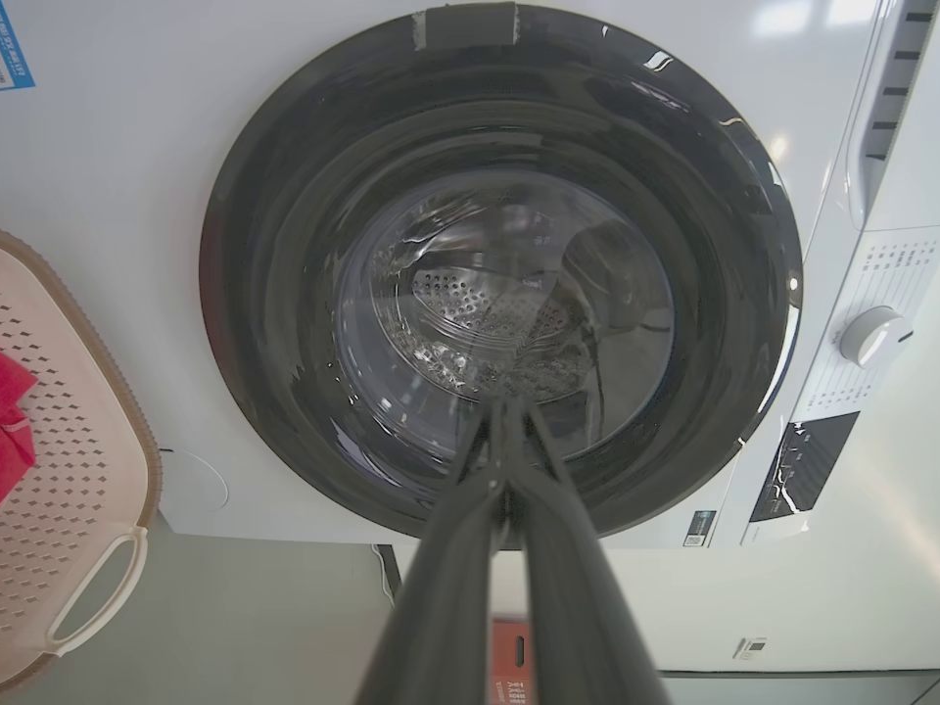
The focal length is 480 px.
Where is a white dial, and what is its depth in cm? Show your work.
Position in the image: (876, 334)
Opposite edges: (855, 363), (895, 311)
Span in pixels = sqrt((895 - 855)^2 + (363 - 311)^2) = 66 px
Actual span: about 5.7 cm
Depth = focal length * actual span / span in pixels = 480 * 5.7 / 66 = 41.5 cm
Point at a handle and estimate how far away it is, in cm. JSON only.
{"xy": [58, 647], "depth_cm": 35.2}
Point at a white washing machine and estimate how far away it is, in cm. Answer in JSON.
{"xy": [380, 209], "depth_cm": 39.5}
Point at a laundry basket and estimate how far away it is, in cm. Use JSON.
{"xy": [88, 473], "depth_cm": 44.9}
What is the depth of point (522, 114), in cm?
33.3
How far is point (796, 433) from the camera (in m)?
0.520
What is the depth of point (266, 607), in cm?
91.6
